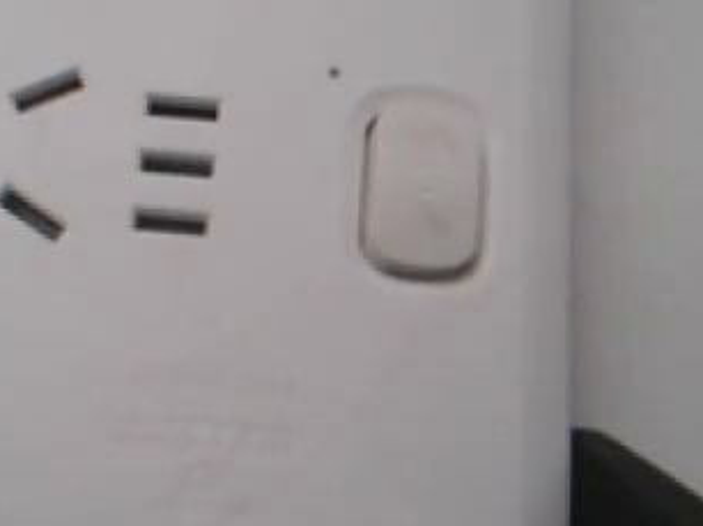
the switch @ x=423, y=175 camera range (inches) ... 4
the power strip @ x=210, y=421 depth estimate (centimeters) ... 11
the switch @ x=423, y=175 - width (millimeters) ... 12
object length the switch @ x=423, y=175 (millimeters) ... 19
